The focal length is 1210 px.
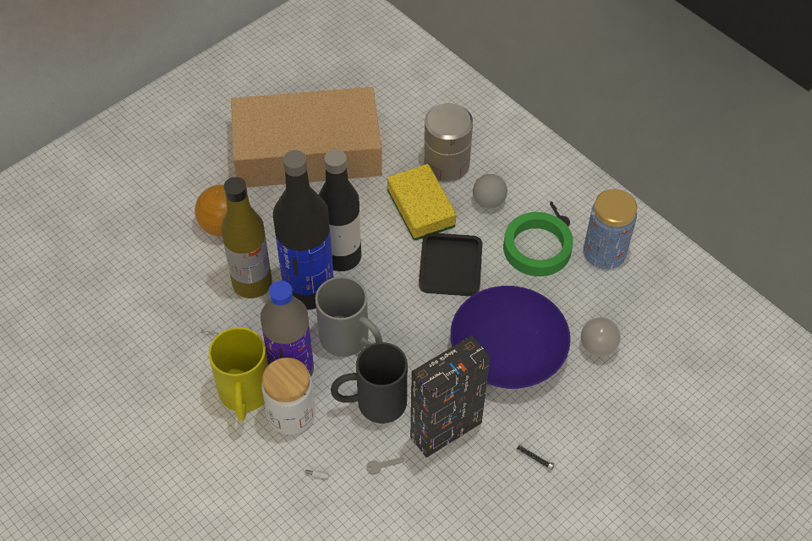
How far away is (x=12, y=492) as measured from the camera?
1618mm

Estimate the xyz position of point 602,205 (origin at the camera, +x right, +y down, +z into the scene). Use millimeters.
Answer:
(283, -93, 1742)

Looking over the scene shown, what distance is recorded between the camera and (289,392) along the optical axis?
5.199 ft

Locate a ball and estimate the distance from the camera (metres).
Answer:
(490, 191), 1.850 metres

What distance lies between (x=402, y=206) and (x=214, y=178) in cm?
31.0

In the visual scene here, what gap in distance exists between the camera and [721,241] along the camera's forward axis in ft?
8.87

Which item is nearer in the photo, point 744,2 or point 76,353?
point 76,353

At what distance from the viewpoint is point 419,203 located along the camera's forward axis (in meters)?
1.85

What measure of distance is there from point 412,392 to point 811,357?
0.60 metres

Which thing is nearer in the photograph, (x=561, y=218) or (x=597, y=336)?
(x=597, y=336)

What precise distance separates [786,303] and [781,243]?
0.526 ft

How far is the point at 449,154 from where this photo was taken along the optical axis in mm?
1860

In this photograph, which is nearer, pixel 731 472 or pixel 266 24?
pixel 731 472

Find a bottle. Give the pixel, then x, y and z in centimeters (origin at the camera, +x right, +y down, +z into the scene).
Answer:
[286, 326], at (-15.7, 7.4, 158.7)

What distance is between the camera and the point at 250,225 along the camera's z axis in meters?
1.67

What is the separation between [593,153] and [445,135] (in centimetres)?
108.5

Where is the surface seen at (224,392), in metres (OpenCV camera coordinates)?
(-0.248, 0.167, 1.653)

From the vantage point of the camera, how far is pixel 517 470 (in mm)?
1640

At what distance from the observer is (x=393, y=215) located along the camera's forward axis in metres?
1.88
